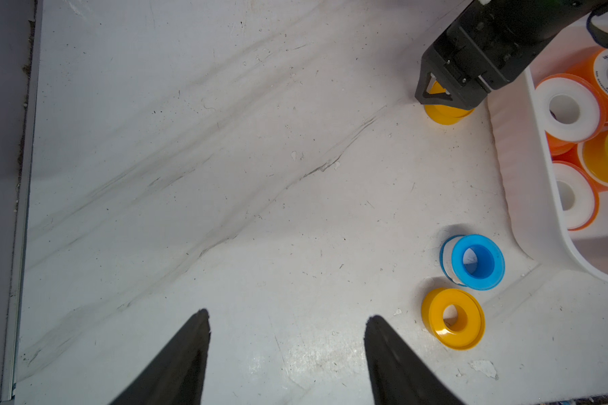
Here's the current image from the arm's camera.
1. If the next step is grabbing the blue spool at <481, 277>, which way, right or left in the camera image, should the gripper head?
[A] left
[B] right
B
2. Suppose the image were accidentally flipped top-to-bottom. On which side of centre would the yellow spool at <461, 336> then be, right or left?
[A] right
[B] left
A
